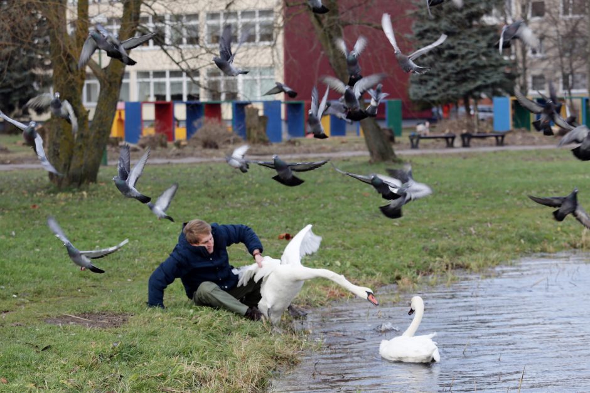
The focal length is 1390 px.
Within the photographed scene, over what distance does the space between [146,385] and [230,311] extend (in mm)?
3154

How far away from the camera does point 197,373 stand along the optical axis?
11.3 metres

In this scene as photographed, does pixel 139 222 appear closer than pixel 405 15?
Yes

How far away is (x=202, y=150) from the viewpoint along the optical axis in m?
48.6

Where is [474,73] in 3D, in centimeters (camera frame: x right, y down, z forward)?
(824, -568, 6374)

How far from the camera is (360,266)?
19.0 meters

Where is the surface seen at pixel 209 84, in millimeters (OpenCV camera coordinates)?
(-2713, -3564, 44235)

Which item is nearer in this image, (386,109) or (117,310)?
(117,310)

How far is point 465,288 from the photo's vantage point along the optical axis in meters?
17.7

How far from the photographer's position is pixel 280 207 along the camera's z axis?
2553 centimetres

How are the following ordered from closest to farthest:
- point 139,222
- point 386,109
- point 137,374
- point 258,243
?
point 137,374, point 258,243, point 139,222, point 386,109

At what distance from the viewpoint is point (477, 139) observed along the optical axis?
182ft

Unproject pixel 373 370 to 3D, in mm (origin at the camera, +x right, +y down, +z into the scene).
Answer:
(694, 1545, 12322)

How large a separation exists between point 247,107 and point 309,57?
1695 centimetres

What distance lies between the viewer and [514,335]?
1392 centimetres

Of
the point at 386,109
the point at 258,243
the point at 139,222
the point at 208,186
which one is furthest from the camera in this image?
the point at 386,109

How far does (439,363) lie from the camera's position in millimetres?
12544

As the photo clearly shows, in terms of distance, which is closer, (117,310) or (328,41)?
(117,310)

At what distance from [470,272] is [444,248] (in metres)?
1.51

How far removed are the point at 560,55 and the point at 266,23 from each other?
41123mm

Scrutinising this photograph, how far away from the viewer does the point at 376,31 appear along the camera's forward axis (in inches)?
1370

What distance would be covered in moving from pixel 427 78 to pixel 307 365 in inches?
2152

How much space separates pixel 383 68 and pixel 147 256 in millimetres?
14208
